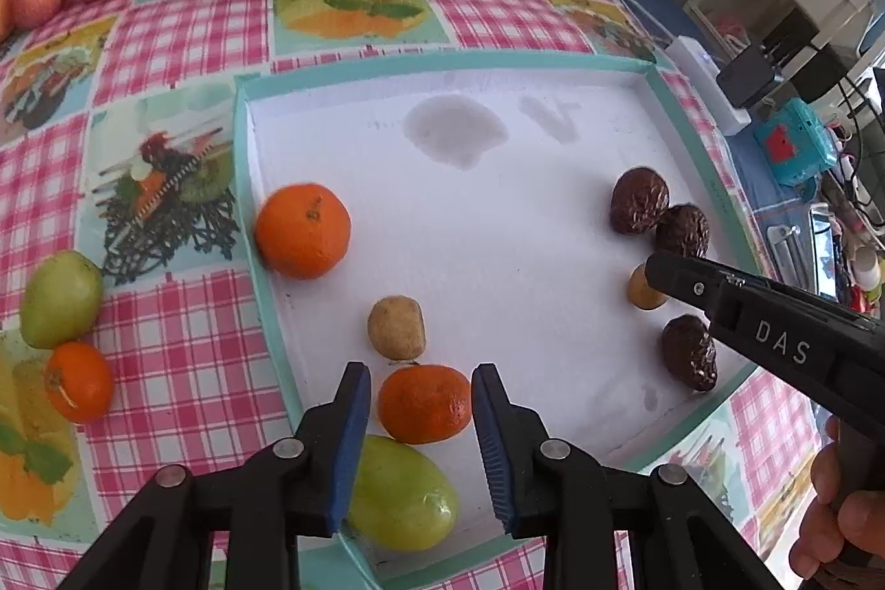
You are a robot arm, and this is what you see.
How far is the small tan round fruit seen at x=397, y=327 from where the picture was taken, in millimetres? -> 150
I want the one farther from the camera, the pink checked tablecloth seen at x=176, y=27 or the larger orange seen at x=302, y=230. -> pink checked tablecloth
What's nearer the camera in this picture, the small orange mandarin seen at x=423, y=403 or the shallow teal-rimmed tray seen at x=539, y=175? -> small orange mandarin
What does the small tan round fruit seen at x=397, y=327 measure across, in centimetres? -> 2.3
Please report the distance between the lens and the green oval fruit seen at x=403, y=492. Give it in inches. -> 4.7
